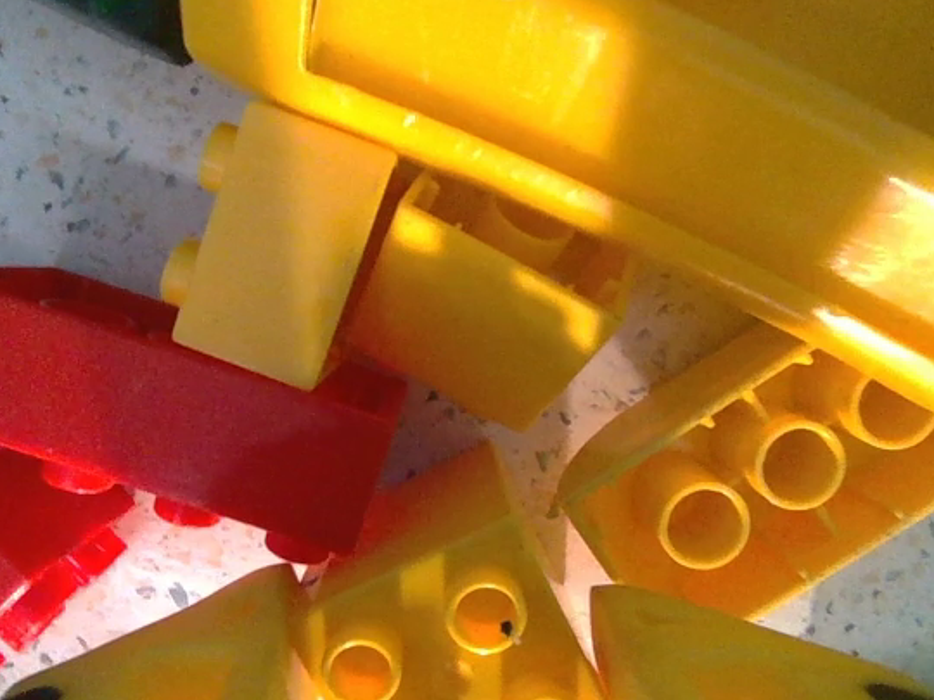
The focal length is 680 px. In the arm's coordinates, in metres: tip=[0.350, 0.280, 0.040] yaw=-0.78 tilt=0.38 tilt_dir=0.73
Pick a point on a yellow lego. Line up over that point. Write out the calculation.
Yellow lego: pixel (447, 636)
Spot straight below the gripper: (458, 615)
Error right in the image ≈ -0.002 m
Error up in the image ≈ 0.002 m
Image right, in the arm's axes = (cos(yaw), sin(yaw)) = (cos(-0.78), sin(-0.78)) = (0.711, -0.703)
Image up, in the arm's axes = (-sin(yaw), cos(yaw)) = (0.703, 0.711)
Move = error right * image right + error up * image up = -0.002 * (0.711, -0.703) + 0.002 * (0.703, 0.711) = (0.000, 0.003) m
Target = tip + move = (0.350, 0.280) + (0.000, 0.003) = (0.350, 0.283) m
Distance to move = sqrt(0.000^2 + 0.003^2) = 0.003 m
Already lined up (within 0.02 m)? 0.003 < 0.02, so yes
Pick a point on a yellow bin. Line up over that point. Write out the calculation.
Yellow bin: pixel (620, 99)
Spot straight below the gripper: (458, 615)
Error right in the image ≈ 0.017 m
Error up in the image ≈ 0.064 m
Image right, in the arm's axes = (cos(yaw), sin(yaw)) = (cos(-0.78), sin(-0.78)) = (0.711, -0.703)
Image up, in the arm's axes = (-sin(yaw), cos(yaw)) = (0.703, 0.711)
Move = error right * image right + error up * image up = 0.017 * (0.711, -0.703) + 0.064 * (0.703, 0.711) = (0.057, 0.034) m
Target = tip + move = (0.350, 0.280) + (0.057, 0.034) = (0.407, 0.314) m
Distance to move = sqrt(0.057^2 + 0.034^2) = 0.066 m
Already lined up (within 0.02 m)? 0.066 >= 0.02, so no
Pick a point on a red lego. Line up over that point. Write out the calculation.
Red lego: pixel (120, 393)
Spot straight below the gripper: (458, 615)
Error right in the image ≈ -0.043 m
Error up in the image ≈ 0.032 m
Image right, in the arm's axes = (cos(yaw), sin(yaw)) = (cos(-0.78), sin(-0.78)) = (0.711, -0.703)
Image up, in the arm's axes = (-sin(yaw), cos(yaw)) = (0.703, 0.711)
Move = error right * image right + error up * image up = -0.043 * (0.711, -0.703) + 0.032 * (0.703, 0.711) = (-0.008, 0.053) m
Target = tip + move = (0.350, 0.280) + (-0.008, 0.053) = (0.342, 0.333) m
Distance to move = sqrt((-0.008)^2 + 0.053^2) = 0.054 m
Already lined up (within 0.02 m)? 0.054 >= 0.02, so no
